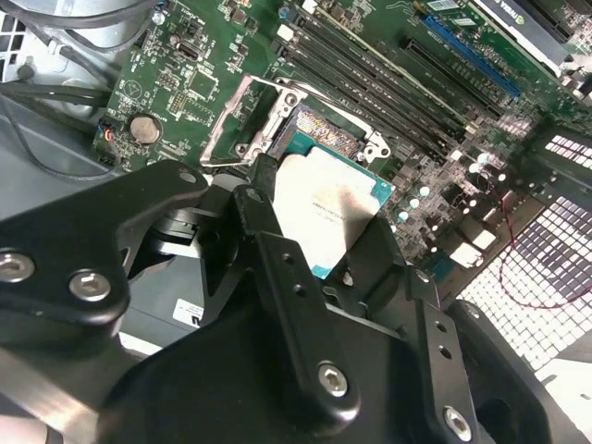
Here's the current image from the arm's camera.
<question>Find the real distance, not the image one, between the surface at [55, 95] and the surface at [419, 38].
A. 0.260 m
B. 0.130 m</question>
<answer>A</answer>
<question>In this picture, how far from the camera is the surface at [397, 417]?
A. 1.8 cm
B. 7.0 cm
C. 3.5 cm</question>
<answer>B</answer>
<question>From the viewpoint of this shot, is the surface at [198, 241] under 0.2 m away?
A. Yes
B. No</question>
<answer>A</answer>
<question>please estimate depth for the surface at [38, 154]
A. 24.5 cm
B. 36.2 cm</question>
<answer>A</answer>
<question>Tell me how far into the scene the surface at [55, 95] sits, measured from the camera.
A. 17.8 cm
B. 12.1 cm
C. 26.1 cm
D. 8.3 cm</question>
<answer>C</answer>
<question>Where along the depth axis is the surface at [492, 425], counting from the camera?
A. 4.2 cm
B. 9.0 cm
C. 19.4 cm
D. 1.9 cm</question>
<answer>B</answer>
